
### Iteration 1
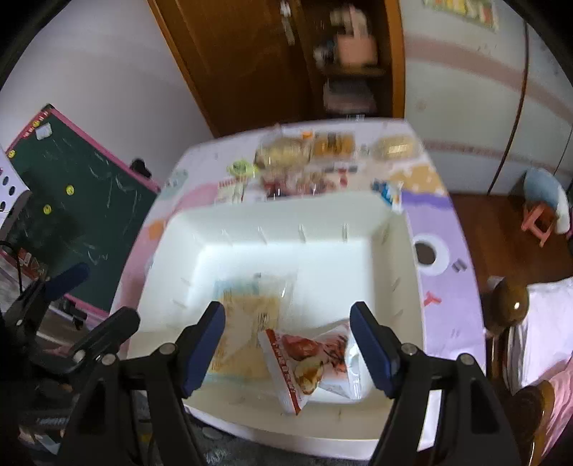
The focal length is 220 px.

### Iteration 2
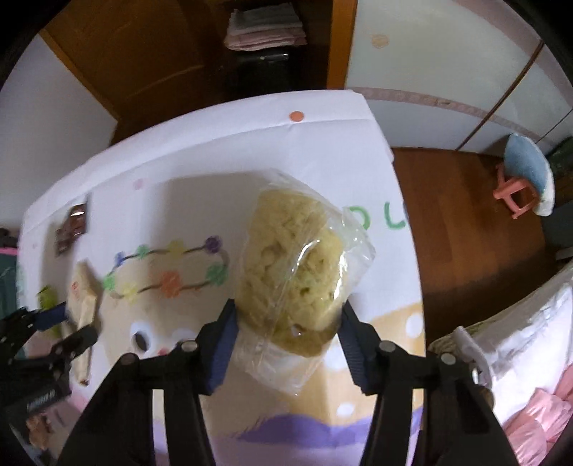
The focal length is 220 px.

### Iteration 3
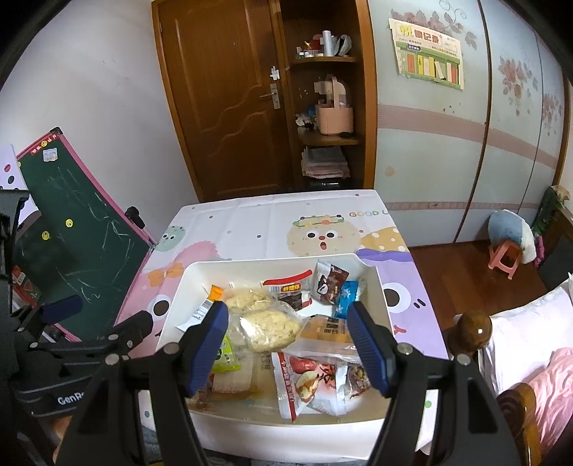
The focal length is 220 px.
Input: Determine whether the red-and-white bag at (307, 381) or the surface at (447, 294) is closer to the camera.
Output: The red-and-white bag at (307, 381) is nearer the lens.
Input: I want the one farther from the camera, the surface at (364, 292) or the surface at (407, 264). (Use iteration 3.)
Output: The surface at (407, 264) is further.
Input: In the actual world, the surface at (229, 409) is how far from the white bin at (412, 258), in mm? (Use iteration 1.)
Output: It comes to 239 millimeters.
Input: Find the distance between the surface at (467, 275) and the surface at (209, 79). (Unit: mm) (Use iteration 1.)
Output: About 1764 millimeters, straight-line.
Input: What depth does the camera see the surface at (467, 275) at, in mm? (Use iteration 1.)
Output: About 230 millimeters.
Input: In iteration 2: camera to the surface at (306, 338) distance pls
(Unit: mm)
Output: Roughly 102 millimeters from the viewpoint.
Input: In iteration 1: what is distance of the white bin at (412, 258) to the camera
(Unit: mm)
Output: Its depth is about 185 millimeters.
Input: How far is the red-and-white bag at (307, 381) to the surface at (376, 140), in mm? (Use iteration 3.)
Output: About 988 millimeters, straight-line.
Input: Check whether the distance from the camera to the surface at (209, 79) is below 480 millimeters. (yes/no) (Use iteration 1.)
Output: No.
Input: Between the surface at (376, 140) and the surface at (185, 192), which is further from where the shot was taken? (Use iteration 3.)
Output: The more distant is the surface at (185, 192).
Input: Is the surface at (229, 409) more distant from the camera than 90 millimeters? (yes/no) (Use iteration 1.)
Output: Yes.
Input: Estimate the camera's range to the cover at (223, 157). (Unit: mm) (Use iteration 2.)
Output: Roughly 163 millimeters.
